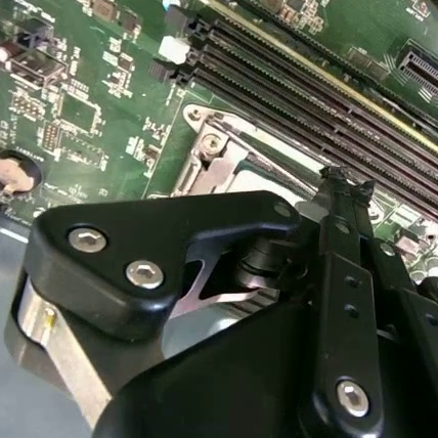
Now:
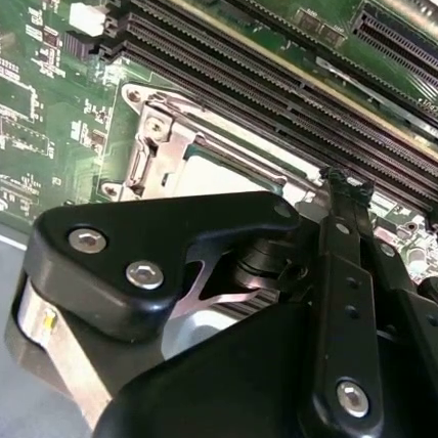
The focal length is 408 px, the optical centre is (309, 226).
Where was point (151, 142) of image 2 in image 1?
[203, 157]
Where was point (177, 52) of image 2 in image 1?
[241, 79]
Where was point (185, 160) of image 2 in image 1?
[235, 174]
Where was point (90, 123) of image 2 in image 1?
[147, 139]
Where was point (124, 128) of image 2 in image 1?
[179, 144]
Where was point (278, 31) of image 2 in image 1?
[336, 64]
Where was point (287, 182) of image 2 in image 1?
hidden
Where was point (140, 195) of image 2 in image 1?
hidden
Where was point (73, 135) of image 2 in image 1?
[128, 150]
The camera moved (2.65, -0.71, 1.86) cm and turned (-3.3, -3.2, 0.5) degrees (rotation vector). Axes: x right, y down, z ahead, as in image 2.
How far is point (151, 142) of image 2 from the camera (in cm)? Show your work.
Match in image 1: (203, 157)
Lens distortion: small
Corrected for the turn = (203, 157) rotated by (3.3, 3.2, -0.5) degrees = (225, 134)
Parallax in x = 225 - 151 = 74 px
Pixels from centre = 225 - 309 = -84 px
Depth = (focal length * move right - pixels from centre * move ahead) / parallax = (408 * 2.65 - (-84) * 1.86) / 74 = (1081.2 - (-156.24)) / 74 = 1237.44 / 74 = 16.7 cm
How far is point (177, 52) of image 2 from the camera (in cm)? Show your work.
Match in image 1: (241, 79)
Lens distortion: small
Corrected for the turn = (241, 79) rotated by (3.3, 3.2, -0.5) degrees = (262, 54)
Parallax in x = 262 - 177 = 85 px
Pixels from centre = 262 - 309 = -47 px
Depth = (focal length * move right - pixels from centre * move ahead) / parallax = (408 * 2.65 - (-47) * 1.86) / 85 = (1081.2 - (-87.42)) / 85 = 1168.62 / 85 = 13.7 cm
